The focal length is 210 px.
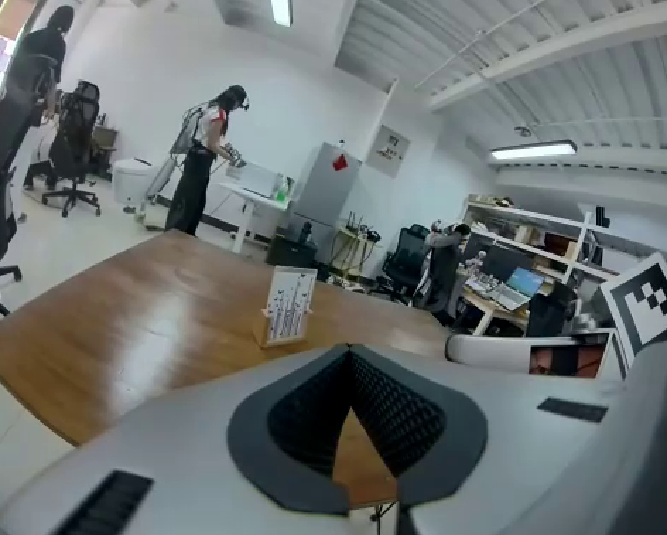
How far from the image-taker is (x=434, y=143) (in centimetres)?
261.1

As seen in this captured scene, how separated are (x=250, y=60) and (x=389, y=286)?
3.828 m

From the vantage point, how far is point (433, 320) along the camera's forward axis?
812mm

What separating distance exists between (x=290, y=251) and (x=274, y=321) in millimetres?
1674

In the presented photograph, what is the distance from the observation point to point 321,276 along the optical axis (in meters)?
2.377

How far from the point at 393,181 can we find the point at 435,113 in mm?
1308

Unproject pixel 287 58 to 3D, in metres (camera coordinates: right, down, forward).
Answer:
(-0.702, -2.774, 2.068)

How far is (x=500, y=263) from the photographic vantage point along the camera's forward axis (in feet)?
6.796

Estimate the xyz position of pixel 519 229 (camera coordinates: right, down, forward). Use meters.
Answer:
(2.723, -0.472, 2.443)

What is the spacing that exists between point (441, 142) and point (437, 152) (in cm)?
19.5

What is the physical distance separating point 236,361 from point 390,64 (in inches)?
133.50

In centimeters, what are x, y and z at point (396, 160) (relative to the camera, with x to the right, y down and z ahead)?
(85.5, -146.0, 260.9)

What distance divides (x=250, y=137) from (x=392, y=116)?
193.2cm

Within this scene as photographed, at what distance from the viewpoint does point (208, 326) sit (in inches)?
14.09

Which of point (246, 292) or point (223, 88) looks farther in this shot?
point (223, 88)

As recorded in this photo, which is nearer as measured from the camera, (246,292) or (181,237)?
(246,292)

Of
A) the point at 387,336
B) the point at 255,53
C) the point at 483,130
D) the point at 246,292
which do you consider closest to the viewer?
the point at 246,292

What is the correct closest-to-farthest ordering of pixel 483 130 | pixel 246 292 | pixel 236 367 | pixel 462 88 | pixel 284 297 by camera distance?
pixel 236 367 < pixel 284 297 < pixel 246 292 < pixel 462 88 < pixel 483 130

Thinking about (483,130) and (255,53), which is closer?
(255,53)

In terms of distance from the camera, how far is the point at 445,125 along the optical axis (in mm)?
2663

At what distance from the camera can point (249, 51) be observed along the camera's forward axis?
1.941 meters

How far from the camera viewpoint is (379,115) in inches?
96.13

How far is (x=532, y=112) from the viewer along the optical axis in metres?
1.497
